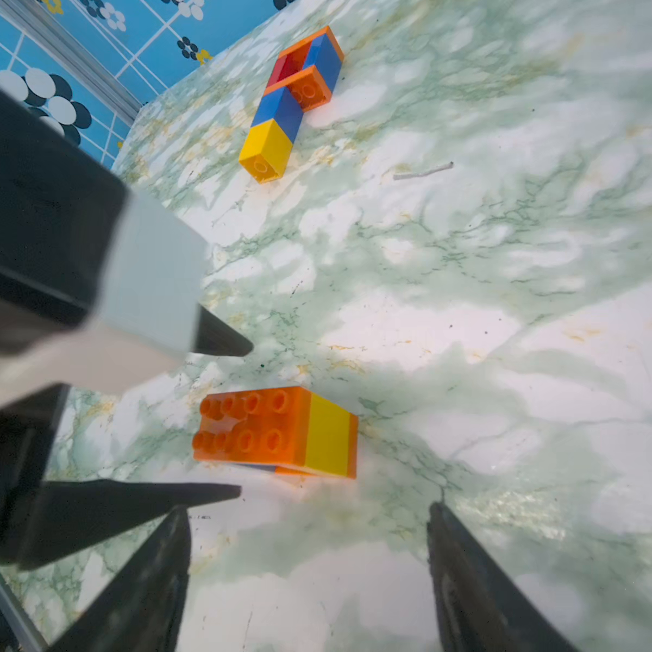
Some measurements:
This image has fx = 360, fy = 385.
Q: Using screen coordinates where y increases downward, is the dy needed to move a cursor from the orange block near 283,428 to the yellow brick near 269,145 negative or positive?
A: negative
Q: Would the orange block near 283,428 need a longer hook than the yellow brick near 269,145 to pull it in to the camera?
A: no
Q: Making a collage where they overlap and the real depth order is kept, which of the orange block near 283,428 or the yellow brick near 269,145 goes in front?
A: the orange block
Q: Trimming the image from the top edge downward, which of the yellow brick near 269,145 or the orange block near 283,428 stays visible longer?
A: the orange block
